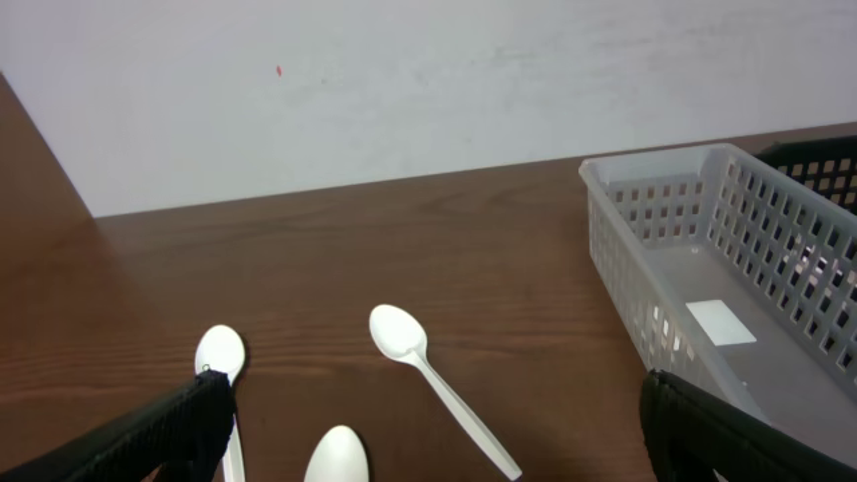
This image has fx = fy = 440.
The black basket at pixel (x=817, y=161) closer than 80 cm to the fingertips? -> Yep.
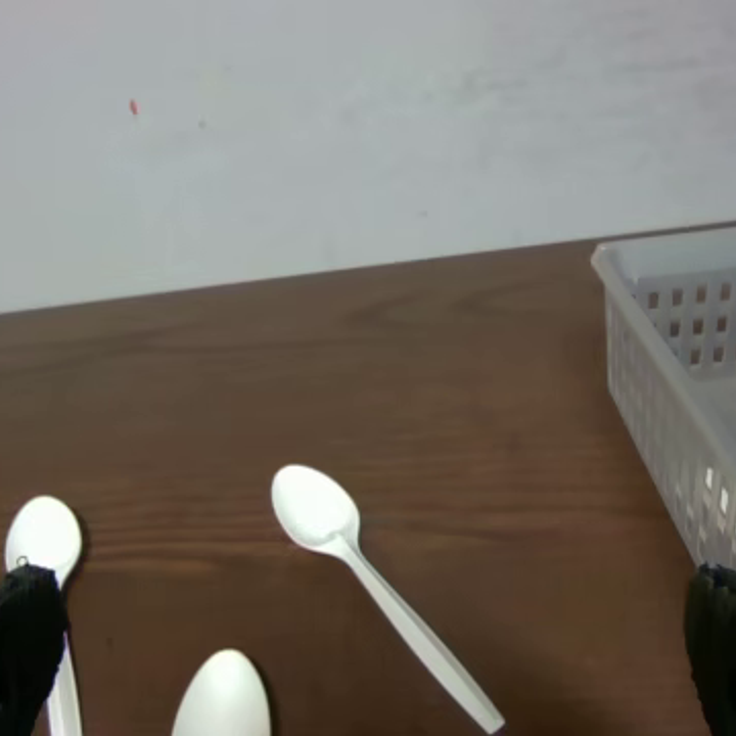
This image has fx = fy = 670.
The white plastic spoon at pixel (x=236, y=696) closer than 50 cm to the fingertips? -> Yep.
